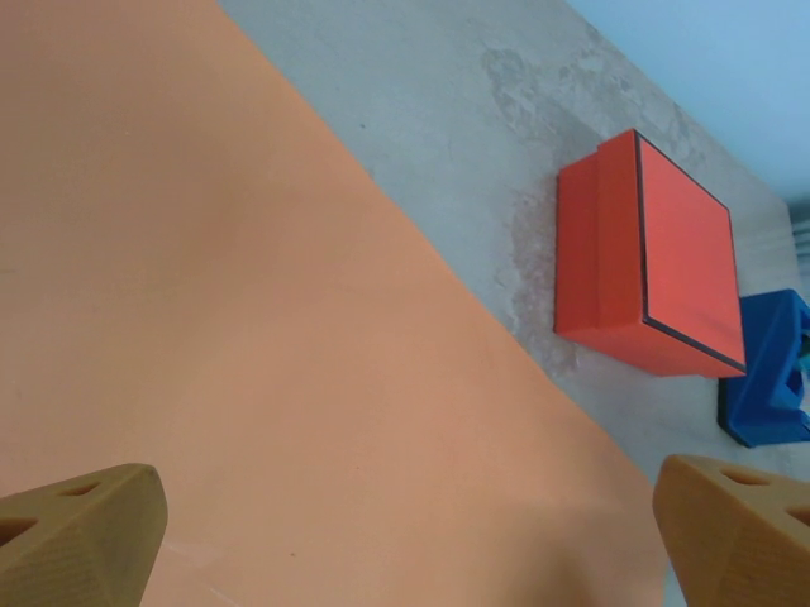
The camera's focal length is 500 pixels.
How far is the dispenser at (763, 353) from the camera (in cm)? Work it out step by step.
True span ≈ 15.5 cm
Opposite edges: (763, 294), (763, 444)
Apparent span = 444 − 294 = 150 px
Distance = focal length × true span / apparent span = 500 × 15.5 / 150 = 51.7 cm
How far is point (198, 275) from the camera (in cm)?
22.5
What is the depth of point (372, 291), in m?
0.279
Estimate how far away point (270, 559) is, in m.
0.217
